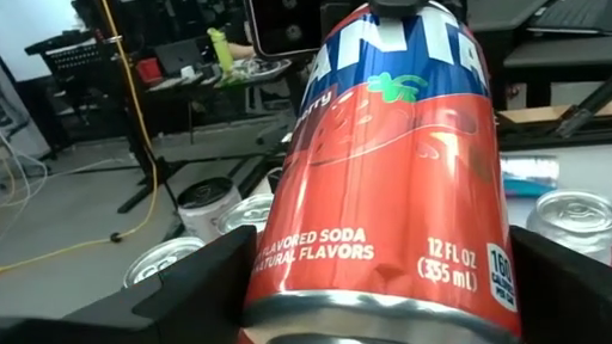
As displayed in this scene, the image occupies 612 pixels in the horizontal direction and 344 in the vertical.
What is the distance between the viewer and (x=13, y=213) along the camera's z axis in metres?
3.299

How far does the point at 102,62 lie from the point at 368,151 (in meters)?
2.400

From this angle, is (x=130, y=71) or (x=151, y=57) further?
(x=151, y=57)

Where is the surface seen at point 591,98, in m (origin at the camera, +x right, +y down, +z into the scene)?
(0.411, -0.106, 0.525)

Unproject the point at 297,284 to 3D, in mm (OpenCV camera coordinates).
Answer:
(-2, 21, 73)

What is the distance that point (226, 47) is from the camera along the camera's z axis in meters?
2.274

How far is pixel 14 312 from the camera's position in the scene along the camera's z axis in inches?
83.00

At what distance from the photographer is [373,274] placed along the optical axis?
0.070m

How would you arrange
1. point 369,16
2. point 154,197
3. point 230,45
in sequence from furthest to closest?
point 154,197 > point 230,45 > point 369,16

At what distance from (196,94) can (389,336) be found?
89.75 inches

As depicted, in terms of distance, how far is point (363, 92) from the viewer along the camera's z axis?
9.7cm

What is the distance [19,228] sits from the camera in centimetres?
300.9

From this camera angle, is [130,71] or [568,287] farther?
[130,71]

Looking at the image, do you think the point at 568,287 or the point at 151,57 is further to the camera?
the point at 151,57

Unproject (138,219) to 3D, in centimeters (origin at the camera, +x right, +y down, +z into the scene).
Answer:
(-112.6, 31.9, 268.4)

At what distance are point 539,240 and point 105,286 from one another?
2.389 metres

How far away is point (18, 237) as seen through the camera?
2889mm

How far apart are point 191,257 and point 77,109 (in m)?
2.671

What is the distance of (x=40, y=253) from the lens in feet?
8.522

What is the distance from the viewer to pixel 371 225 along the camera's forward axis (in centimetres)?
7.5

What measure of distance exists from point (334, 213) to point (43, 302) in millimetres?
2558

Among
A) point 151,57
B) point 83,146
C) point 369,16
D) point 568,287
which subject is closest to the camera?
point 568,287
